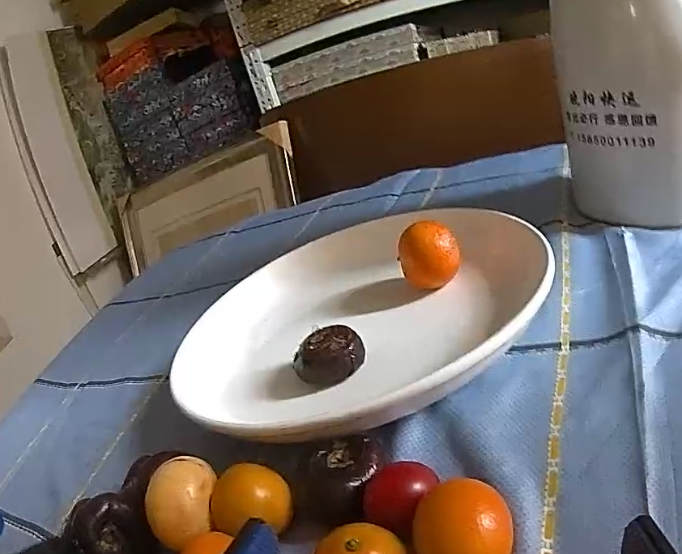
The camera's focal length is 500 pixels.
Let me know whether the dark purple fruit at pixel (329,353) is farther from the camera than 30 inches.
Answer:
No
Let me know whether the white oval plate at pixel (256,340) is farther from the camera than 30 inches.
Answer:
No
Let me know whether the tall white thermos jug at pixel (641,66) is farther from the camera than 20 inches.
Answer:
No
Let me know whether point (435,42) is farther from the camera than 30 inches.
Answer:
Yes
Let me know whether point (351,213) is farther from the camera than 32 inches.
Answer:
No
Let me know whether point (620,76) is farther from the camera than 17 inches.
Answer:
No
